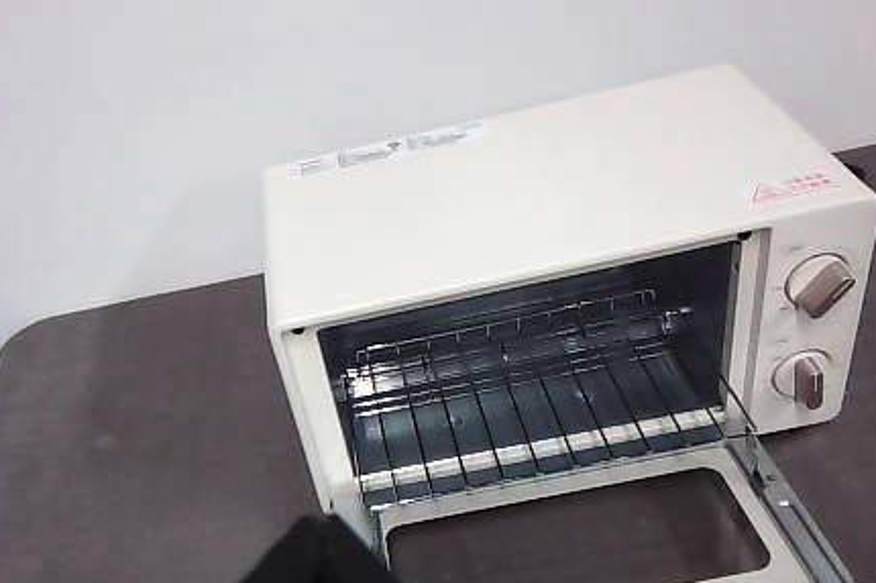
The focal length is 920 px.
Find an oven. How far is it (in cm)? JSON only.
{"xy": [544, 316], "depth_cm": 76.1}
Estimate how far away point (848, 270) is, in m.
0.548
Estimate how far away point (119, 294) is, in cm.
98.8
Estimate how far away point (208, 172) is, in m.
0.909
